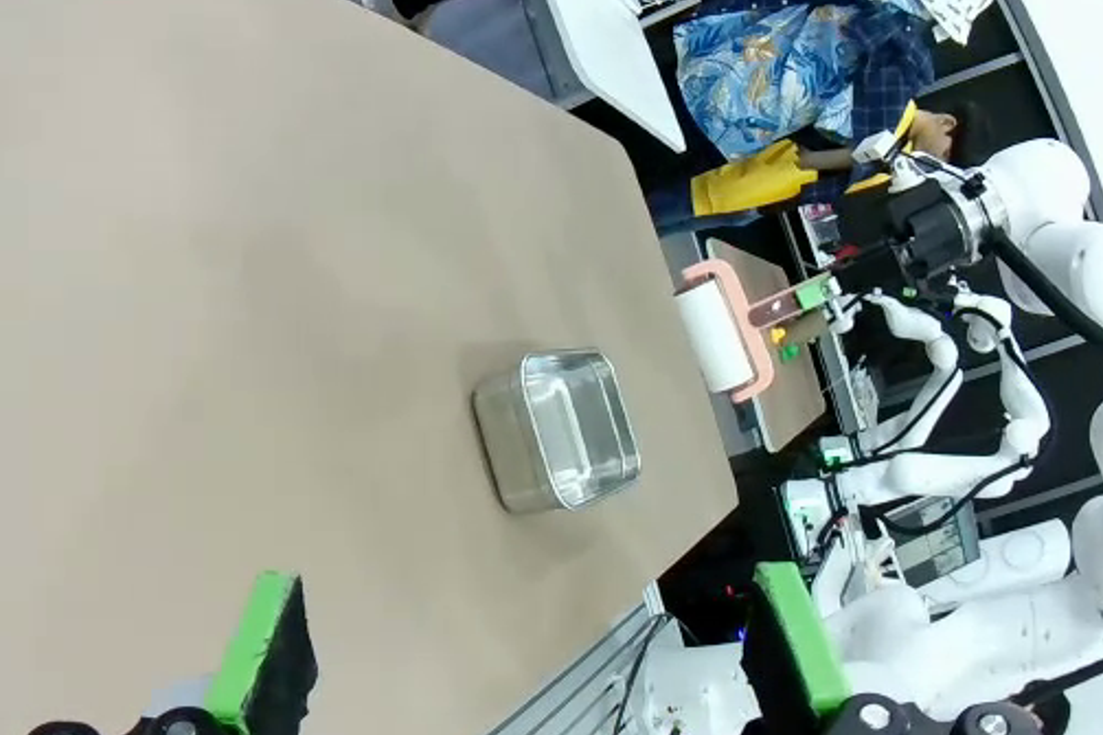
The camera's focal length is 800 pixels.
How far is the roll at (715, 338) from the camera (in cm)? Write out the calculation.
True size ≈ 10.0 cm
Edges: (695, 288), (735, 388)
Size in pixels = √((735 - 695)² + (388 - 288)²) = 108 px
Depth = focal length × true size / size in pixels = 800 × 10.0 / 108 = 74.1 cm
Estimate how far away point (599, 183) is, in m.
1.064
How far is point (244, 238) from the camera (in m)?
0.461
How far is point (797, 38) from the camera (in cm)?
166.1
